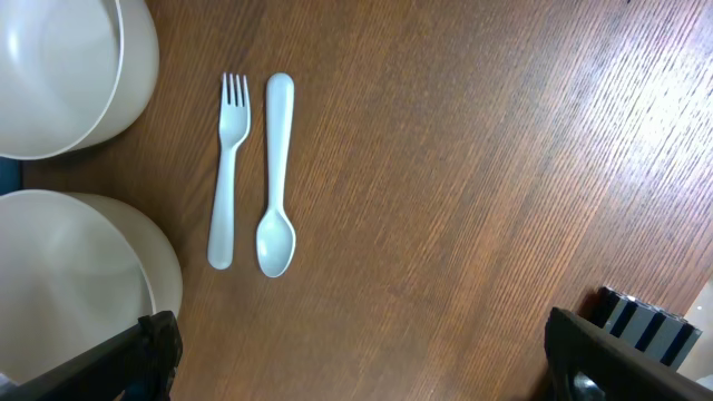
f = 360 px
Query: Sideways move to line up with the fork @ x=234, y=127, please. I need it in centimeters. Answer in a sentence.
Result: The TCP must translate sideways to align with the fork @ x=234, y=127, by 9.7 centimeters to the left.
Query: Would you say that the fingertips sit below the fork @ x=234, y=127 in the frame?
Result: Yes.
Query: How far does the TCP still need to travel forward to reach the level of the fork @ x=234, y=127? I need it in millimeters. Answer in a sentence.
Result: The gripper's remaining advance to be level with the fork @ x=234, y=127 is 215 millimeters.
